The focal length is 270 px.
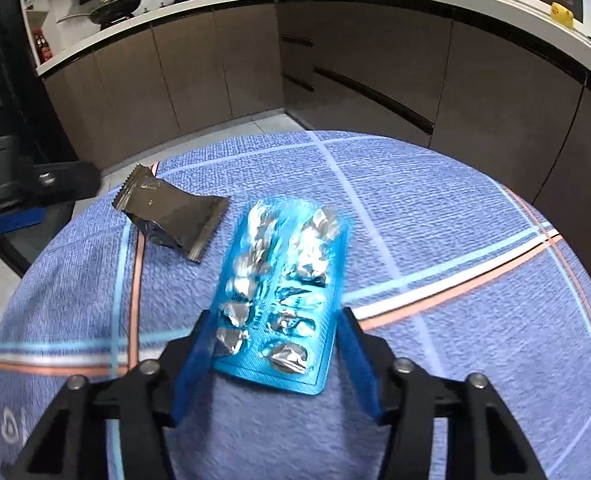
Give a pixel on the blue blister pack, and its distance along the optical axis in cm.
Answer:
(281, 300), 11.9 cm

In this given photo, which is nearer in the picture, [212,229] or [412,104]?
[212,229]

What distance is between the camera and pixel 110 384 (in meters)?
0.060

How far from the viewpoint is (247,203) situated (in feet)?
0.565

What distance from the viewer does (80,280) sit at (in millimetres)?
134

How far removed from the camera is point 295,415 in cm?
9.3

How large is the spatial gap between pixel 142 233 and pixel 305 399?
0.141 m

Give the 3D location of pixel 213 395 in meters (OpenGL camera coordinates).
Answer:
(-0.035, -0.067, -0.098)

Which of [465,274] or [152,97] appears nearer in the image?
[465,274]

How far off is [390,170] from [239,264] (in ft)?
0.439

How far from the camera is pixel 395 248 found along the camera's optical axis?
5.73 inches

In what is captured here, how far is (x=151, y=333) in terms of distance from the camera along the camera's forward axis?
115mm

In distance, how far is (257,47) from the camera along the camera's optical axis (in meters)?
1.094

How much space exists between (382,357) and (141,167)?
170mm

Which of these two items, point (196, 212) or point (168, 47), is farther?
point (168, 47)

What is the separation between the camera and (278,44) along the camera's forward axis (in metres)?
1.127

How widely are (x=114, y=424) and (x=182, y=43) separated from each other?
1385 millimetres

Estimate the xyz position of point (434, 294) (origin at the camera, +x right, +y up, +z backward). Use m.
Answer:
(0.074, -0.028, -0.126)
